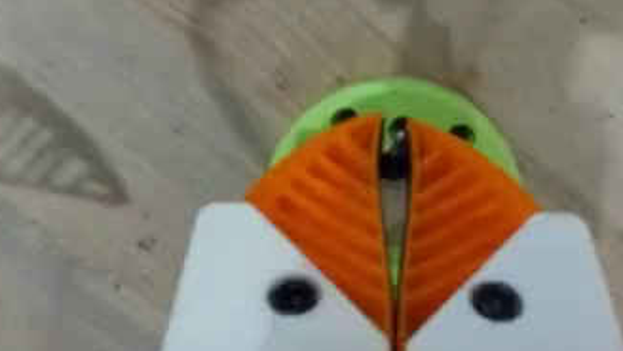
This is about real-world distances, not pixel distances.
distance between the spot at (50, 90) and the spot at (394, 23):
127 mm.
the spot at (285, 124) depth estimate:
254 mm.
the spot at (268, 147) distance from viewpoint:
257 mm.
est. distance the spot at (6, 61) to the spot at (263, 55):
93 mm.
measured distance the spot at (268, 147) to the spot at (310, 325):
132 mm.
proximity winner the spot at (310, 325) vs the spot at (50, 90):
The spot at (310, 325).
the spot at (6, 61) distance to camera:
259 mm.
